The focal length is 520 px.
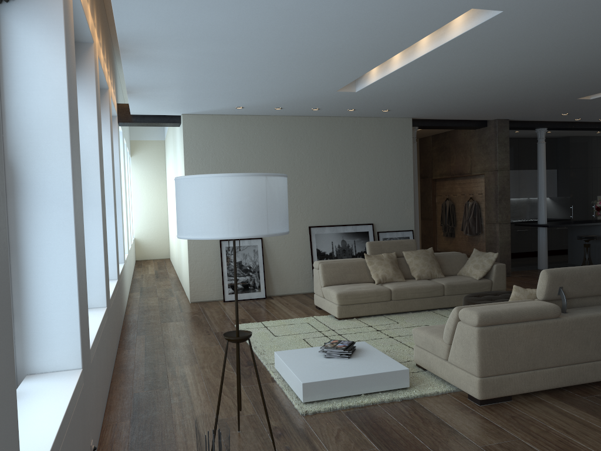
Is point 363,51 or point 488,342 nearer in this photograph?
point 488,342

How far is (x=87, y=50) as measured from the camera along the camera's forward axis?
14.8 feet

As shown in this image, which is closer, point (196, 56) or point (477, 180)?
point (196, 56)

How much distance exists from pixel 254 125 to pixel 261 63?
3.14 meters

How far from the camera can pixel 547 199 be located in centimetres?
1389

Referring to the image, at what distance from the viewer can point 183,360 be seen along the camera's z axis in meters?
5.23

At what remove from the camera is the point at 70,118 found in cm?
284

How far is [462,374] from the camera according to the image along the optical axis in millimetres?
4022

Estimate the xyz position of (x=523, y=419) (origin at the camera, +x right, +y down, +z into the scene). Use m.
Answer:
(1.55, 1.34, 3.60)

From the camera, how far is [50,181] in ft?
9.15

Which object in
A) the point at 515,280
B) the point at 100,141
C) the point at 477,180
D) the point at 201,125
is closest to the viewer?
the point at 100,141

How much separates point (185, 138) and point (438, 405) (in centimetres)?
583

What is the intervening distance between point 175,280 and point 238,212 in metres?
8.40

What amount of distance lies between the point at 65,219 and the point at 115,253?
372 cm

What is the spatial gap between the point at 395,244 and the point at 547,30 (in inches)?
147

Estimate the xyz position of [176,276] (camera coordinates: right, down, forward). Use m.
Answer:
(-2.72, 1.13, 11.46)

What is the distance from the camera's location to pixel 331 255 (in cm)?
885

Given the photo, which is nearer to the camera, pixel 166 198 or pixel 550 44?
pixel 550 44

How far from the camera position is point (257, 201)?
297cm

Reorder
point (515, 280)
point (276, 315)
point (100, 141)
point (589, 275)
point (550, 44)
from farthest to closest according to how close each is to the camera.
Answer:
point (515, 280) → point (276, 315) → point (550, 44) → point (100, 141) → point (589, 275)

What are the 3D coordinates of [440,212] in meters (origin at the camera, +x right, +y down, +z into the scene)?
(3.24, -0.29, 12.03)

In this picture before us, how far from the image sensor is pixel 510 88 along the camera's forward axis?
7039 millimetres

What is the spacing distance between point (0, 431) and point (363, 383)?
10.3ft
